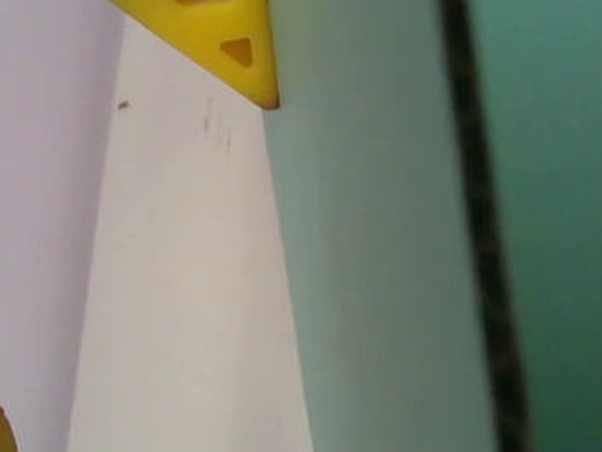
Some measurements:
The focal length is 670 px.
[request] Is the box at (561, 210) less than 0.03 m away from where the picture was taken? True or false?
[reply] false
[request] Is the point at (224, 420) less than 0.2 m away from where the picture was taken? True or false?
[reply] false
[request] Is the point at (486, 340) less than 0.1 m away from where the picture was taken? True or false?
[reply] true
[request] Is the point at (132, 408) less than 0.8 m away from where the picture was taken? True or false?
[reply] true
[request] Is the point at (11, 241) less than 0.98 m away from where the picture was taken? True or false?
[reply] true
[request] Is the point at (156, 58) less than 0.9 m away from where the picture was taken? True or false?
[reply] true
